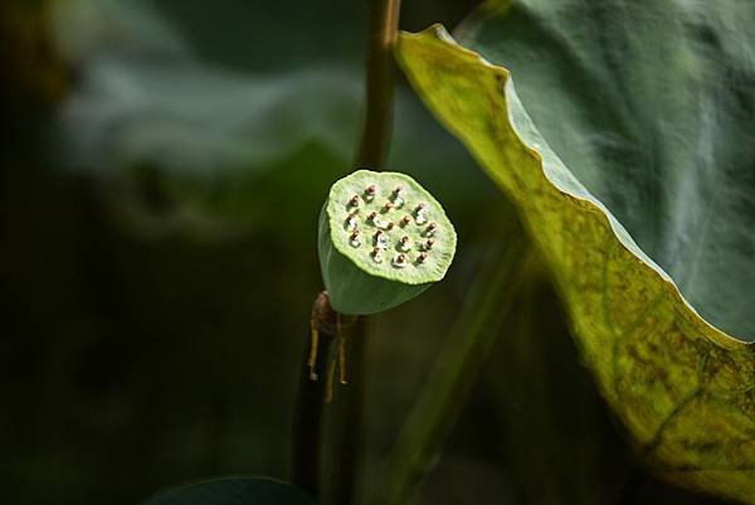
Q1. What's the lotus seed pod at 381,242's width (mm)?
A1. 72 mm

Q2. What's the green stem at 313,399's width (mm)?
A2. 14 mm

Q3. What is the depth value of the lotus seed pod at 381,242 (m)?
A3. 0.854 m

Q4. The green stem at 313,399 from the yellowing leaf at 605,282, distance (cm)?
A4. 17.2 cm

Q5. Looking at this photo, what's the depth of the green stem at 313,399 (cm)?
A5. 96.4 cm

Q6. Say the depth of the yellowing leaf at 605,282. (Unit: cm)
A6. 96.1 cm

